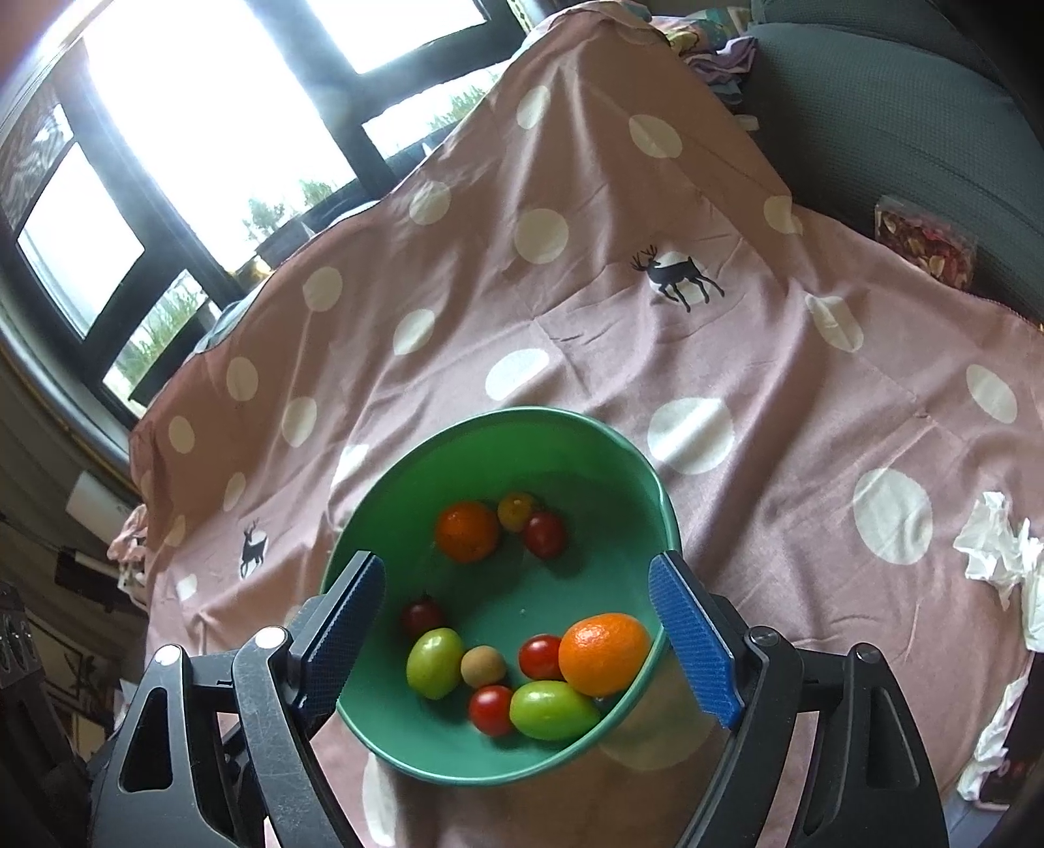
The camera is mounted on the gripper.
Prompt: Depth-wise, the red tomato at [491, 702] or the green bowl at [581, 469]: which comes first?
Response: The red tomato.

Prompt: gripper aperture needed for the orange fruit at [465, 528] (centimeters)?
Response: 4.3 centimeters.

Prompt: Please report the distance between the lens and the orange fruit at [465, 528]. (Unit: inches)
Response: 10.1 inches.

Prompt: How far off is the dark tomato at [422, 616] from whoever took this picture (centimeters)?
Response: 24.5 centimeters.

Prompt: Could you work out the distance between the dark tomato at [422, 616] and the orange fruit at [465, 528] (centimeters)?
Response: 6.7 centimeters.

